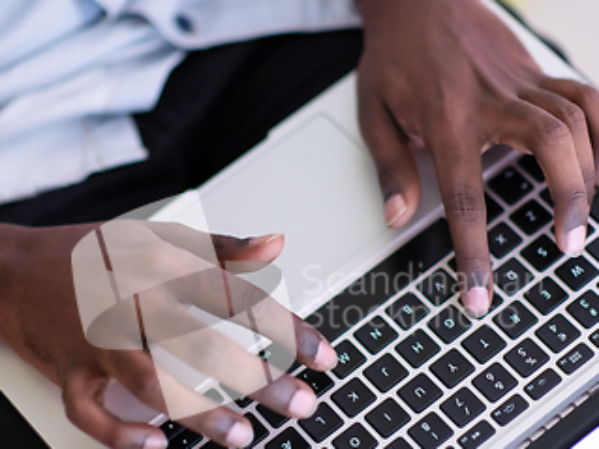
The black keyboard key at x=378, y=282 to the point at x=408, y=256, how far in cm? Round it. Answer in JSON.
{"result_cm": 2}
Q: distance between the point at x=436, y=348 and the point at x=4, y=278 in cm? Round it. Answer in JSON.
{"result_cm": 20}
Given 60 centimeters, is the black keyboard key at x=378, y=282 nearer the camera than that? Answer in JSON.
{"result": true}
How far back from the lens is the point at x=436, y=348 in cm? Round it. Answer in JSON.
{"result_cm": 44}
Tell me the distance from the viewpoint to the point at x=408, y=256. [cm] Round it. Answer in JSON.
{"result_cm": 47}
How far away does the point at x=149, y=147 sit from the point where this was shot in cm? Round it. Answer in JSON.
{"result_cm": 53}
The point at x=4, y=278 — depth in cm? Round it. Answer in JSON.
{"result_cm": 46}
